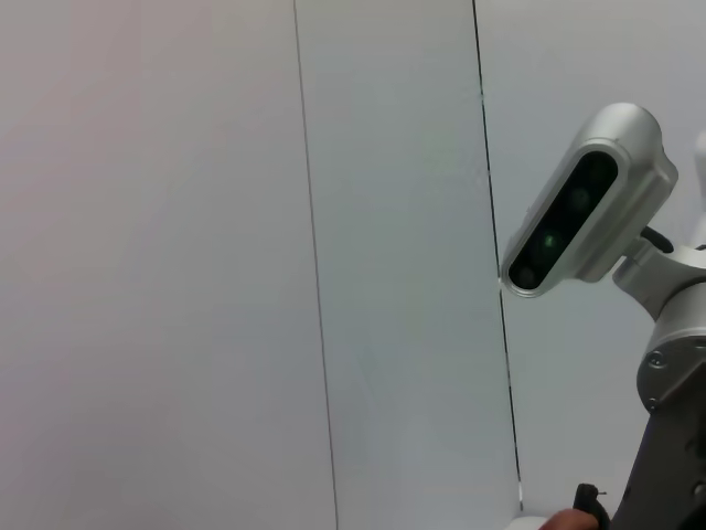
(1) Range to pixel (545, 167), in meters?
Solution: 0.887 meters
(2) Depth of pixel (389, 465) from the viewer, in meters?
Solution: 0.720 meters
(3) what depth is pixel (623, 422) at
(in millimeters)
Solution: 853 millimeters
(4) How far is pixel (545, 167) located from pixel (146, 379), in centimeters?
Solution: 60.3 centimeters
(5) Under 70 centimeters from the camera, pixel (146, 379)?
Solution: yes
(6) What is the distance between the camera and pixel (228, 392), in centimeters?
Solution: 55.8 centimeters
